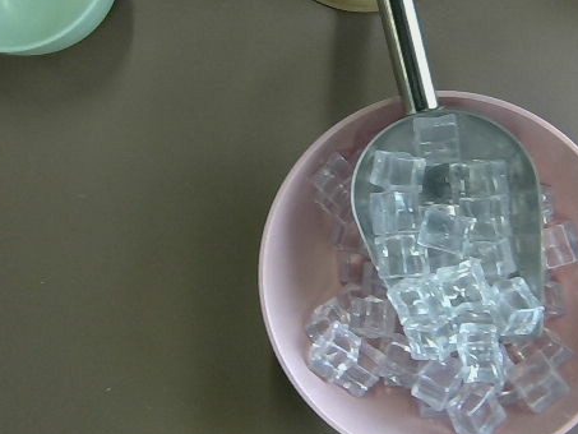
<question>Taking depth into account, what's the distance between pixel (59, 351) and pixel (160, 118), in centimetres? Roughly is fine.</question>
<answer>Straight line: 18 centimetres.</answer>
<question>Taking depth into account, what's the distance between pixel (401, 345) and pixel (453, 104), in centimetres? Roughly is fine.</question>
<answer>Straight line: 14 centimetres.</answer>
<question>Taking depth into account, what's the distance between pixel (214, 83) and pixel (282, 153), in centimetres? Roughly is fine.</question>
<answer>Straight line: 7 centimetres.</answer>
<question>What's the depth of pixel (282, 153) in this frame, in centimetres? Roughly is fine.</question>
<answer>The camera is 42 centimetres from pixel (282, 153).</answer>
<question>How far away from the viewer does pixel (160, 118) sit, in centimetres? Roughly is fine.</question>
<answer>That's 43 centimetres.</answer>
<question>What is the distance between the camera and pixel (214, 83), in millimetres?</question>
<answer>It's roughly 428 millimetres from the lens.</answer>
